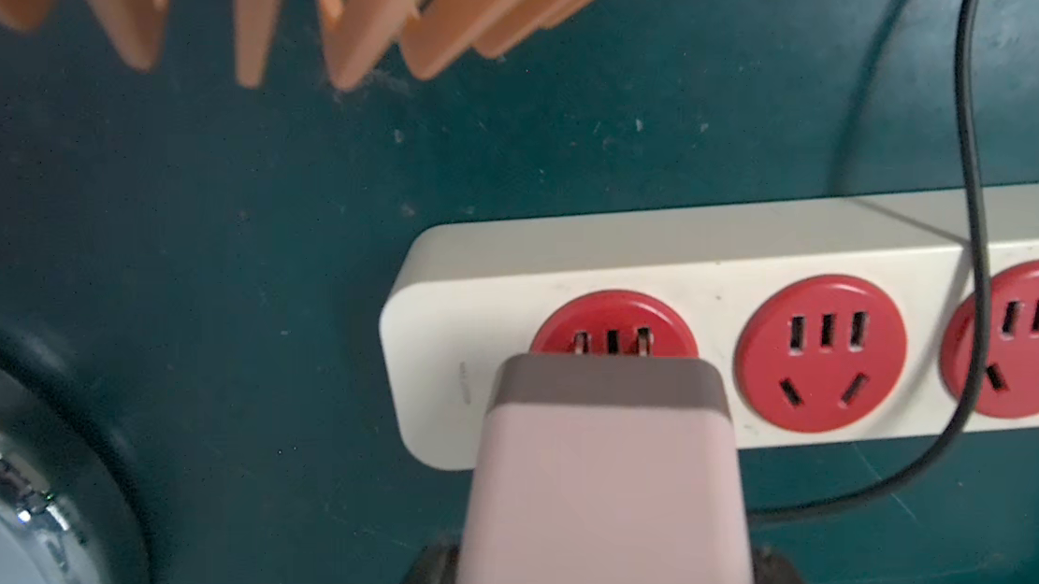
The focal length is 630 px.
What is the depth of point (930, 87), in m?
0.14
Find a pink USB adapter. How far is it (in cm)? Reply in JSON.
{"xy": [603, 520], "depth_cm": 8.6}
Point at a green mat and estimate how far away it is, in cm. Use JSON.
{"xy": [206, 173], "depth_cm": 14.3}
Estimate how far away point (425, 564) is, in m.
0.09
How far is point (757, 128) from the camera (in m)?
0.15
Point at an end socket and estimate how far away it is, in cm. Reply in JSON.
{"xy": [613, 318], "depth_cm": 12.8}
